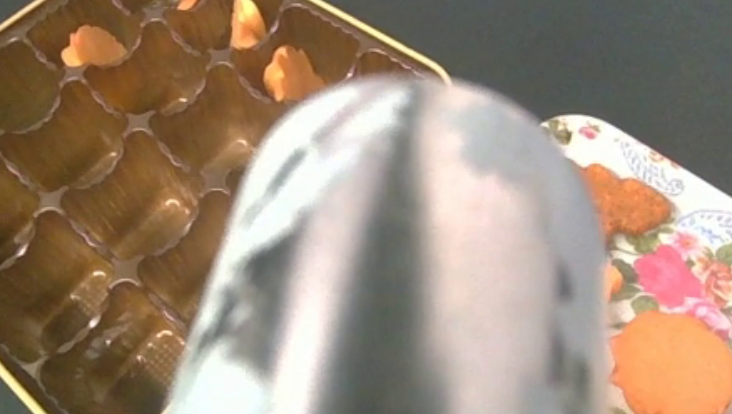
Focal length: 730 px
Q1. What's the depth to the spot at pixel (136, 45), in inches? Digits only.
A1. 11.9

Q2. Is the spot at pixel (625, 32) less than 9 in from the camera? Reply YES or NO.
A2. NO.

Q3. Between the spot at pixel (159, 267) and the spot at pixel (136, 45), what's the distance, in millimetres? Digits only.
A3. 105

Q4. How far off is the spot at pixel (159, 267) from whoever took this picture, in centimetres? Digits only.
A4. 25.4

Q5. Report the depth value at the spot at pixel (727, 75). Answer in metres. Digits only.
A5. 0.338

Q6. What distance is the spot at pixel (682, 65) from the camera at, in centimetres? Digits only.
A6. 34.3

